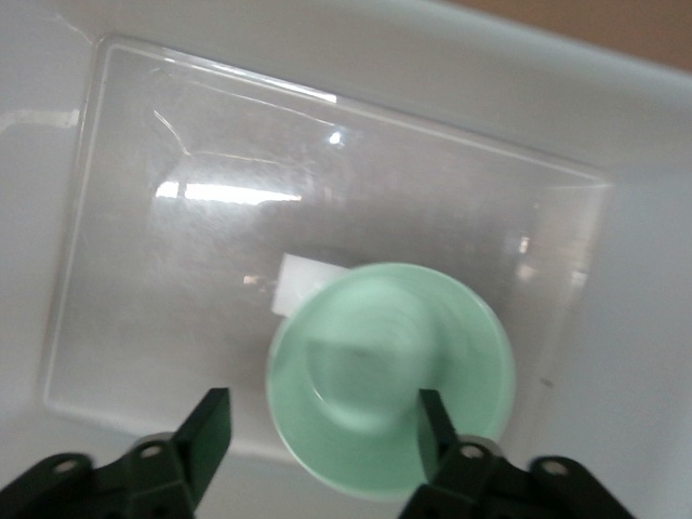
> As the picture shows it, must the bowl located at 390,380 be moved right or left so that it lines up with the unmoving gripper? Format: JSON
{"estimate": "left"}
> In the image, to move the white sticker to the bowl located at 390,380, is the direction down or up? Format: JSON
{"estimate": "down"}
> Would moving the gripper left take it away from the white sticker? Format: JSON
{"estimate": false}
